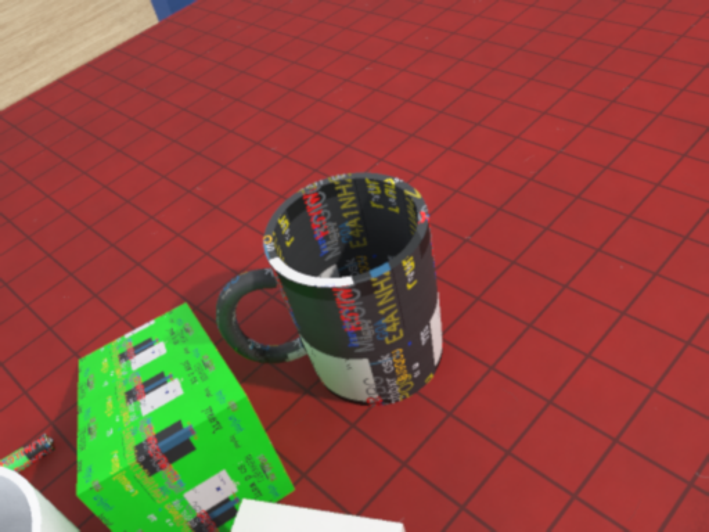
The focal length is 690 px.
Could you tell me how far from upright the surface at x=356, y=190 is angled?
0°
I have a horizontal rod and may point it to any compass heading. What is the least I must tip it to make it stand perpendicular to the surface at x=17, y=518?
0°
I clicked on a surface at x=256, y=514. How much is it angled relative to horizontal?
0°
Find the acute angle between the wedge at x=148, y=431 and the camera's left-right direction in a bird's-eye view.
59°
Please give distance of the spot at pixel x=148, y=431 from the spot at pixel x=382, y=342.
11.0 centimetres
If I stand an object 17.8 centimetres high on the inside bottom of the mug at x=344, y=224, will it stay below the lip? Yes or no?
No
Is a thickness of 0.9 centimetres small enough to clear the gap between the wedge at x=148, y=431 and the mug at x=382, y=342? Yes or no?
No
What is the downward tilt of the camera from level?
44°
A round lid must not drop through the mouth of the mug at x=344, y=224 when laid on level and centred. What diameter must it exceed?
6.9 centimetres
